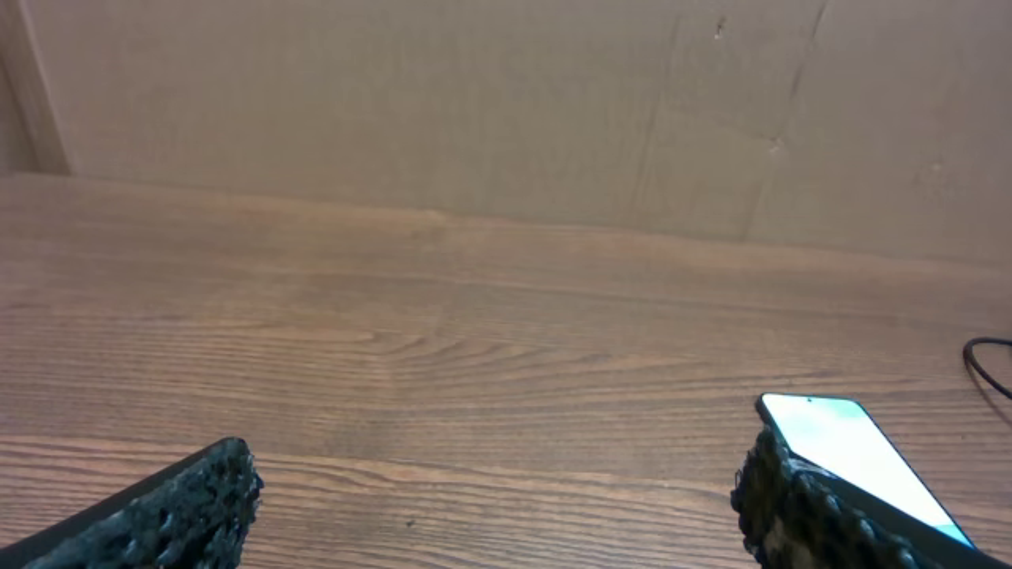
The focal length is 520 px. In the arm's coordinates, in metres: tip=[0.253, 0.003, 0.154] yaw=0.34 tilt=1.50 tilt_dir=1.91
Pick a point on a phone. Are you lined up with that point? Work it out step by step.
Phone: at (830, 433)
Spot straight below the gripper: below the image
Gap right in the image ≈ 0.238 m
Gap up in the image ≈ 0.183 m
Image right, in the arm's axes = (cos(yaw), sin(yaw)) = (cos(0.34), sin(0.34)) = (0.943, 0.333)
Image up, in the arm's axes = (-sin(yaw), cos(yaw)) = (-0.333, 0.943)
Move = gap right × image right + gap up × image up = 0.238 × (0.943, 0.333) + 0.183 × (-0.333, 0.943) = (0.163, 0.252) m
Goal = tip + move = (0.253, 0.003) + (0.163, 0.252) = (0.416, 0.255) m
Length of the move = √(0.163² + 0.252²) = 0.300 m
Lined up (within 0.02 m)? 0.300 ≥ 0.02, so no
